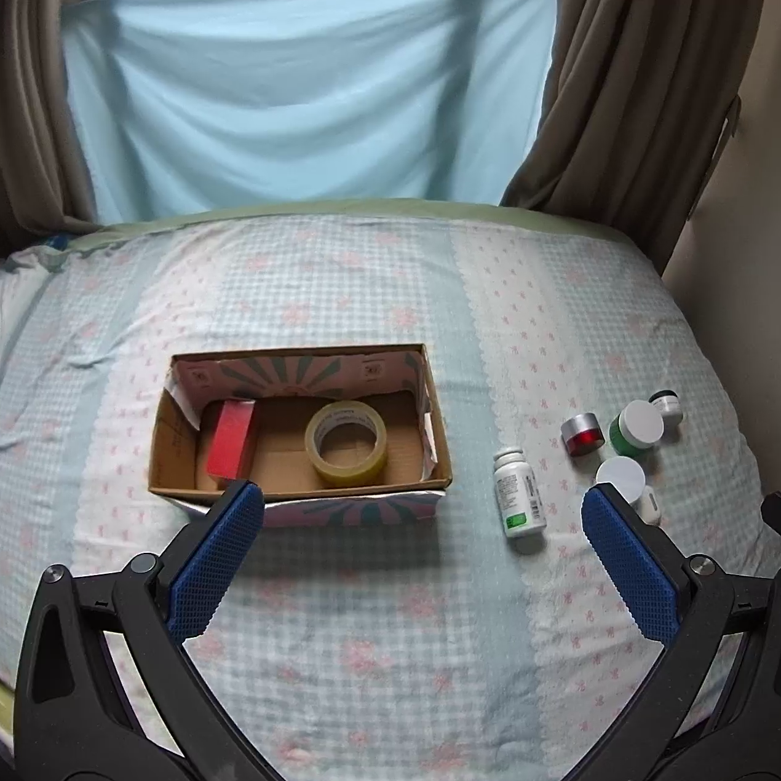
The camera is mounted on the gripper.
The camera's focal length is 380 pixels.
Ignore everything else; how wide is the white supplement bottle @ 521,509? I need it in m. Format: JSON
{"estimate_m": 0.047}

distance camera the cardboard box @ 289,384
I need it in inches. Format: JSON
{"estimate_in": 17.9}

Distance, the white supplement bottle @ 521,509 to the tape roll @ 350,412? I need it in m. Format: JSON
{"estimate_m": 0.230}

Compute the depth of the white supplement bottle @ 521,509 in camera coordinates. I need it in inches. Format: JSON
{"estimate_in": 15.5}

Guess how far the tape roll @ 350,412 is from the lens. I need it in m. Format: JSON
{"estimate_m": 0.450}

